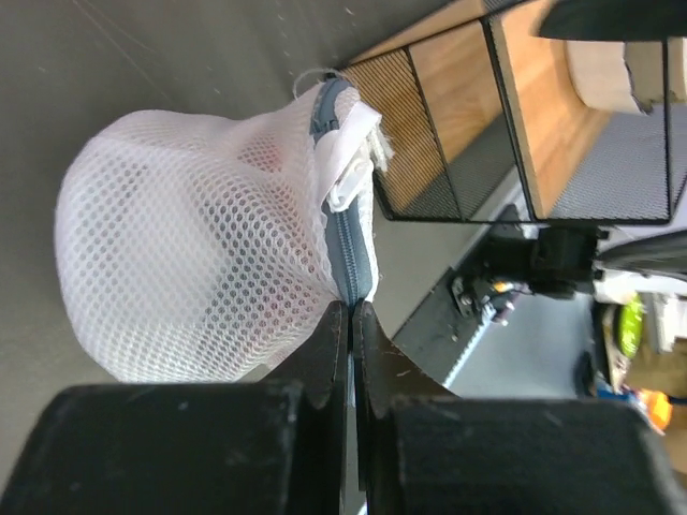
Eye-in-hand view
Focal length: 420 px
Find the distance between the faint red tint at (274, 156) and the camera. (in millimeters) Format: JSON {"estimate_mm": 167}
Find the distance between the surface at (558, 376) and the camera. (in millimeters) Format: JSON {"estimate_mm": 824}
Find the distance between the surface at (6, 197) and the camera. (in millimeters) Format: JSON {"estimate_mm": 232}
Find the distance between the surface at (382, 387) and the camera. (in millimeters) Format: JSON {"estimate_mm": 74}
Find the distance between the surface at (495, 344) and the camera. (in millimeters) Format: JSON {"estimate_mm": 633}
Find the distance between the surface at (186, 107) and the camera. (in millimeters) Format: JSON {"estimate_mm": 297}
